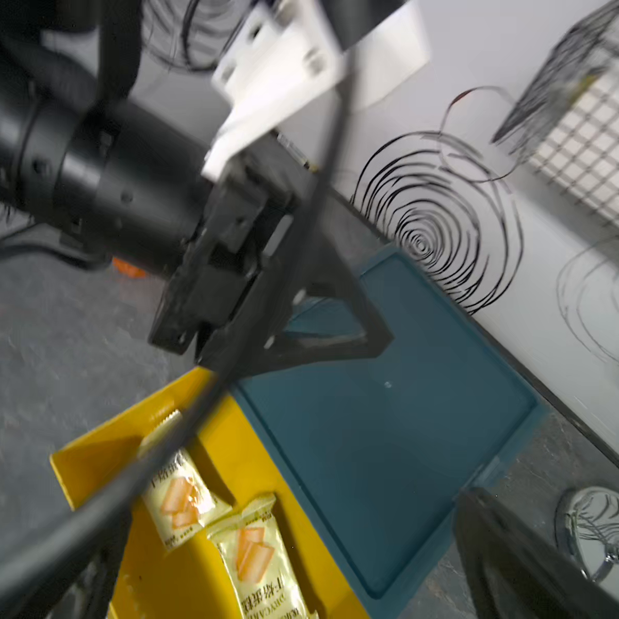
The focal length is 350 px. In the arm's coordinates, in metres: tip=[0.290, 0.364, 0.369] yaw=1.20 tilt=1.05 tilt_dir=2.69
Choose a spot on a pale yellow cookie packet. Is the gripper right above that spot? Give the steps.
Pale yellow cookie packet: at (245, 536)
Spot straight below the gripper: (256, 533)
Error right in the image ≈ -0.008 m
Error up in the image ≈ -0.002 m
Image right, in the arm's axes = (cos(yaw), sin(yaw)) = (cos(1.20), sin(1.20)) = (0.362, 0.932)
Image up, in the arm's axes = (-sin(yaw), cos(yaw)) = (-0.932, 0.362)
Move = error right × image right + error up × image up = -0.008 × (0.362, 0.932) + (-0.002) × (-0.932, 0.362) = (-0.001, -0.008) m
New position = tip + move = (0.290, 0.364) + (-0.001, -0.008) = (0.289, 0.356) m
Length of the move = √((-0.001)² + (-0.008)²) = 0.008 m
Lined up (within 0.02 m)? 0.008 < 0.02, so yes
